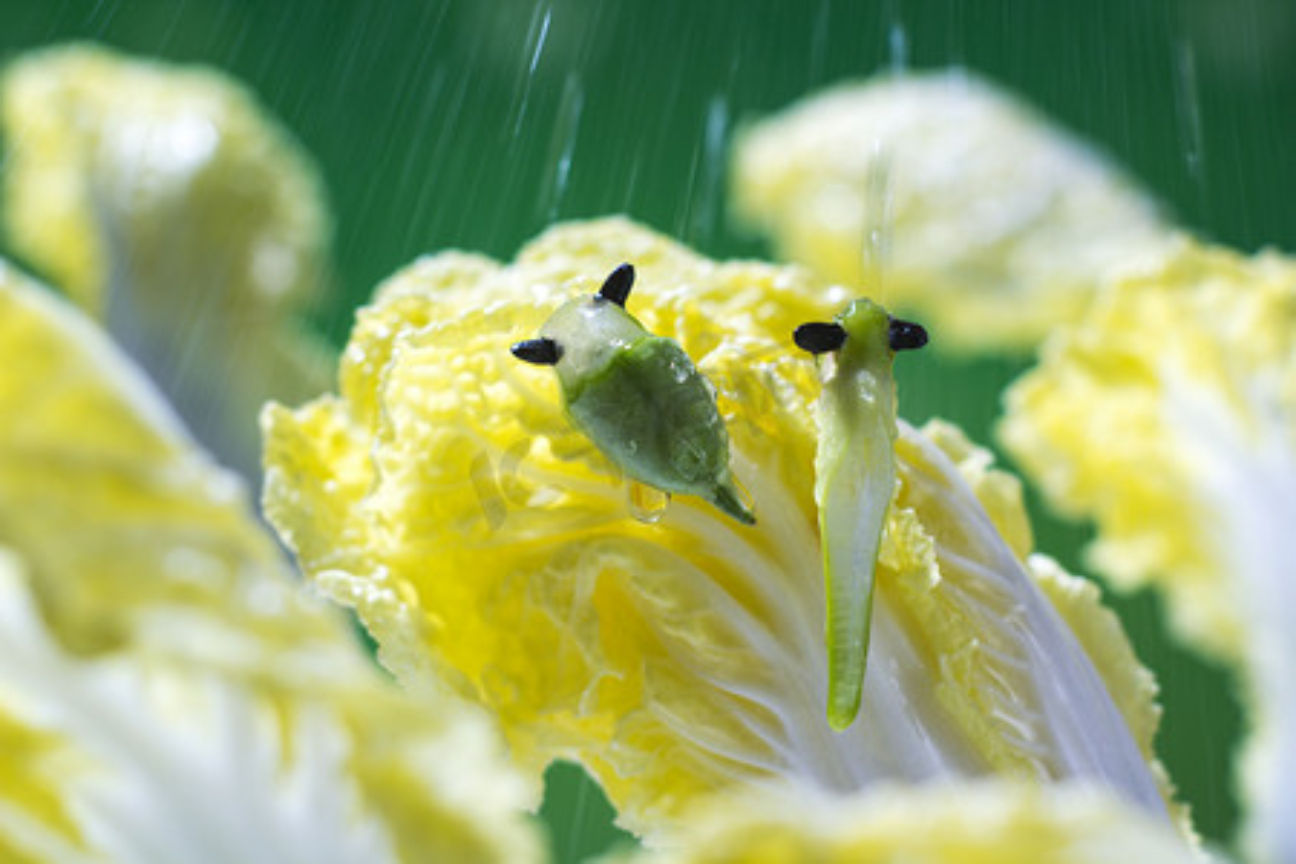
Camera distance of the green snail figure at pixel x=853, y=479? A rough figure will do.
13cm.
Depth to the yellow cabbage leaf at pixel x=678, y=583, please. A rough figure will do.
13cm.
